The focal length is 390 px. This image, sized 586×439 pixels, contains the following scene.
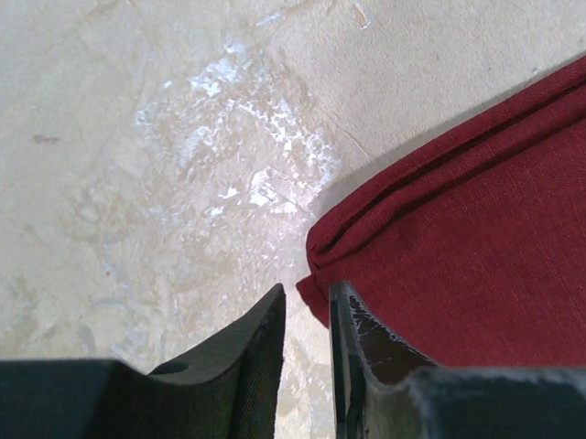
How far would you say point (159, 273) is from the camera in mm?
211

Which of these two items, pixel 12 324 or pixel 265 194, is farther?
pixel 12 324

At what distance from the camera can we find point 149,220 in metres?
0.202

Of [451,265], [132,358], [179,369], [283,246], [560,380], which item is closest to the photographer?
[560,380]

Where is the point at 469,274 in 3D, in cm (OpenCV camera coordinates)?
(7.9, 2.5, 16.8)

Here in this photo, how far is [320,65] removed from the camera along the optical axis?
0.162m

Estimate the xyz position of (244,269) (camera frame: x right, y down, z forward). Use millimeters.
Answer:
(-23, 25, 200)

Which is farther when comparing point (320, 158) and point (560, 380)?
point (320, 158)

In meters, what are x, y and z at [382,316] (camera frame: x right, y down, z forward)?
(0.043, 0.047, 0.184)

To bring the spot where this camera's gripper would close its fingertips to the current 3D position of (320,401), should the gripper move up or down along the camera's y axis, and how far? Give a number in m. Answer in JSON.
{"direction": "down", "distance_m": 0.074}

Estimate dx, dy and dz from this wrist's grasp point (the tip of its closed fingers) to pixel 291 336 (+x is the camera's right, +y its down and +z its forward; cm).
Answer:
(-0.8, 3.5, 5.9)

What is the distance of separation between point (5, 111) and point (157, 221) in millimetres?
86

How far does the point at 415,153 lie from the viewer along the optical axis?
0.514 feet

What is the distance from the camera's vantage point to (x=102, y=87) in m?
0.185

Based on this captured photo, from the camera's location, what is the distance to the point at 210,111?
0.178 meters

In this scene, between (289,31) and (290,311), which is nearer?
(289,31)

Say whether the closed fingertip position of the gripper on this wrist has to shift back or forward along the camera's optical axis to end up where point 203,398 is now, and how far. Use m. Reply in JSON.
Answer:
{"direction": "back", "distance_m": 0.101}

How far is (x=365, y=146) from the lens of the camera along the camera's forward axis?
16.8 centimetres

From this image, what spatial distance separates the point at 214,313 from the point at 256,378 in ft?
0.464

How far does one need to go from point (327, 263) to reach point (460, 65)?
9.8 centimetres

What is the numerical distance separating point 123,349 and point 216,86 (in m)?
0.158

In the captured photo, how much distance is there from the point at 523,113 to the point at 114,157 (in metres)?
0.182

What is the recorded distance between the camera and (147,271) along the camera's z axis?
21.2cm

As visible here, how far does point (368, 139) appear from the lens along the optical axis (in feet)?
0.546

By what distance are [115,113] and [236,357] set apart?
0.489 ft

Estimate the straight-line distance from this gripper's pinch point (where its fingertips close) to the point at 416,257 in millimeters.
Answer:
53

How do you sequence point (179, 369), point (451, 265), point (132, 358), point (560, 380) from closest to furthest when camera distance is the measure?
point (560, 380) → point (179, 369) → point (451, 265) → point (132, 358)
